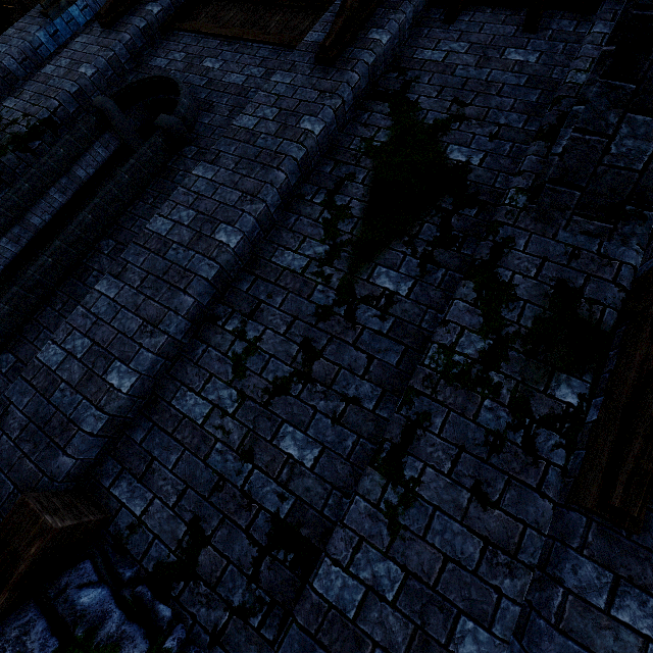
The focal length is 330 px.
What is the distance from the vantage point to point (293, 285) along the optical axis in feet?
9.79

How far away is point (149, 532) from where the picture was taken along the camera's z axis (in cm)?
240

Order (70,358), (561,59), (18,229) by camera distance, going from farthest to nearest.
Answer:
1. (18,229)
2. (561,59)
3. (70,358)

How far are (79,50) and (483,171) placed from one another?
6.11m

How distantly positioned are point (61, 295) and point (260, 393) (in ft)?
8.40

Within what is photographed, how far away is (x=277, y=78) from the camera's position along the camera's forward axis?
147 inches

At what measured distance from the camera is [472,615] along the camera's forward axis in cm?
168

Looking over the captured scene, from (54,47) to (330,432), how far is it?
26.5ft

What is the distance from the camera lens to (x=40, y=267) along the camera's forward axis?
331 cm

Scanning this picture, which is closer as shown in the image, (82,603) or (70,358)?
(82,603)

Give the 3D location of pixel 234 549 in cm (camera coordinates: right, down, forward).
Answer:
(-64, 154, 226)

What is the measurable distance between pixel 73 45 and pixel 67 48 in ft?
0.34

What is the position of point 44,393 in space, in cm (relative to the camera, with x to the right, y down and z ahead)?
(-232, 55, 268)

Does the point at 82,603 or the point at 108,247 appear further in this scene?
the point at 108,247

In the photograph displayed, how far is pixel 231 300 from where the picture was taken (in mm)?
3045

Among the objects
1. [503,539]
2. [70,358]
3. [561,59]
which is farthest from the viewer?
[561,59]

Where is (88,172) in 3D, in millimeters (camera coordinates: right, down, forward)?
(-3172, -2045, 4348)

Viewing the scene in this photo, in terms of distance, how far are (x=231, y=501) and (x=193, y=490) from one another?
32 centimetres

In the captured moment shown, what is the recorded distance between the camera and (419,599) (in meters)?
1.75

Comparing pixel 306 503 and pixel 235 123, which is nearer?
pixel 306 503

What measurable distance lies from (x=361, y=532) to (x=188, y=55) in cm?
637

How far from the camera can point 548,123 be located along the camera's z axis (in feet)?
9.14

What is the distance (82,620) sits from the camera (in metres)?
2.00
